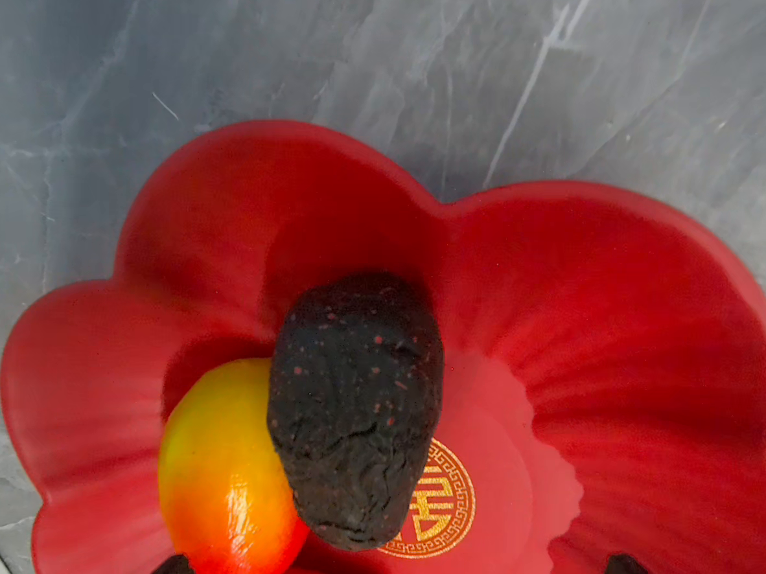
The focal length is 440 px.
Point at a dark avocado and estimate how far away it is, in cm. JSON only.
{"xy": [356, 410], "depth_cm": 10.5}
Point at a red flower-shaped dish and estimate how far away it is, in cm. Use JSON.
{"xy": [638, 355], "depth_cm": 11.1}
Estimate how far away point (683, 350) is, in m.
0.100
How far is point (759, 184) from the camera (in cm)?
11.9
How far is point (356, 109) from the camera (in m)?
0.135
